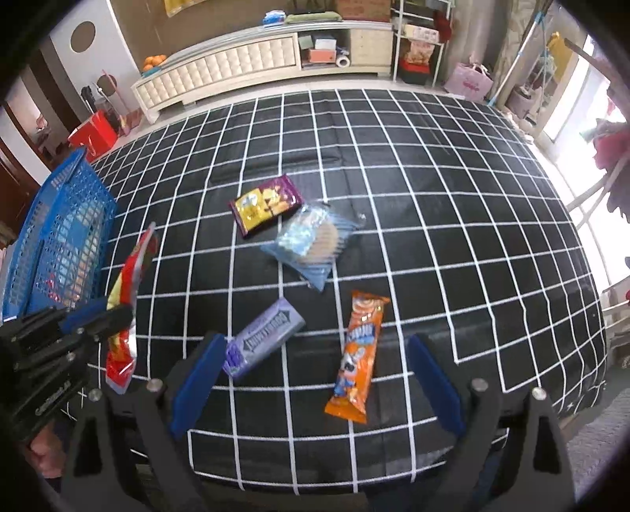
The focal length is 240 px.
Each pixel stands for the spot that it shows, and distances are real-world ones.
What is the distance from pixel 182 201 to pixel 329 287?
0.753ft

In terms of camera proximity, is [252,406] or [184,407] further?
[252,406]

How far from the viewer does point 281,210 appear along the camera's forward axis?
0.247 metres

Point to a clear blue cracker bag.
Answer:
[315, 240]

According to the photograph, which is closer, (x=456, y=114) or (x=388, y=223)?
(x=388, y=223)

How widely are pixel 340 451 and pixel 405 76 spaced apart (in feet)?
5.825

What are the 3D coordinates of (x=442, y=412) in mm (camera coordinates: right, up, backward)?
(46, -52, -67)

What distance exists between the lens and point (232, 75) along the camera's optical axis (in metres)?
1.091

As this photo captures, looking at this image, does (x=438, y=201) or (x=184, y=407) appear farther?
(x=438, y=201)

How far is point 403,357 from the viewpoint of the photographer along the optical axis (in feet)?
0.624

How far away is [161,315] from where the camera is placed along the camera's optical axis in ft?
0.720

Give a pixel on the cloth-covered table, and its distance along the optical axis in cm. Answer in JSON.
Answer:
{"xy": [453, 197], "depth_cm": 25.3}

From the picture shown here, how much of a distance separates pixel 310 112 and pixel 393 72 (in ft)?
4.583

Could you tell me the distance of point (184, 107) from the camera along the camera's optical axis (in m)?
1.246

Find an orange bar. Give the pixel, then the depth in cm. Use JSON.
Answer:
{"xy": [356, 355], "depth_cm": 17.3}

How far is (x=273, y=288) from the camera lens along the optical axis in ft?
0.735

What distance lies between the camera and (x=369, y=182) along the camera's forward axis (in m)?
0.268

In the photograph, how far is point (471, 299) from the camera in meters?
0.204

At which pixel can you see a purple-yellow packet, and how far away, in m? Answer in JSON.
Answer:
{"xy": [266, 205], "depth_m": 0.252}

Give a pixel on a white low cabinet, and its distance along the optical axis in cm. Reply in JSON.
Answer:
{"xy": [236, 67], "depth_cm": 104.8}

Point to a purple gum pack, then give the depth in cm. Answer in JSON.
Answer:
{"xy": [264, 341], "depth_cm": 18.5}

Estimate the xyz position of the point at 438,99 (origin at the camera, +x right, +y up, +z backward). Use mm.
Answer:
(248, 342, -355)

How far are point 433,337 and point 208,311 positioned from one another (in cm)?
21.5
